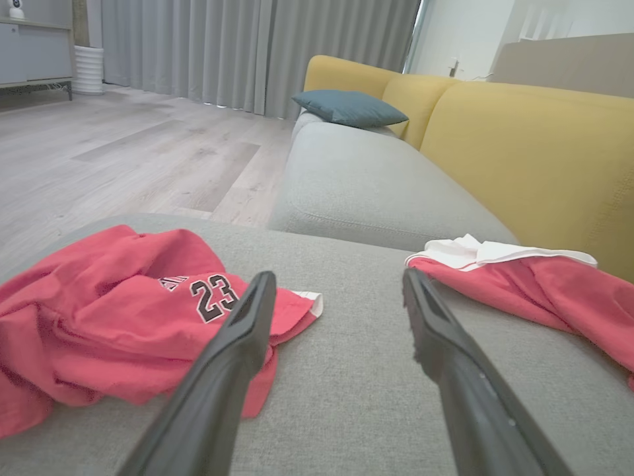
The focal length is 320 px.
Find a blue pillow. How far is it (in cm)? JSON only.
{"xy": [350, 108], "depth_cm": 160.5}
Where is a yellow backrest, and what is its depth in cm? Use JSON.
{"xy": [608, 176], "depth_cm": 59.8}
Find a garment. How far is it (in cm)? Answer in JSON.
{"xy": [97, 326], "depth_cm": 18.4}
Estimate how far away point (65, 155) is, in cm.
145.1
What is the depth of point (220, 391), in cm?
6.8
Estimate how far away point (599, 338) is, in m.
0.315
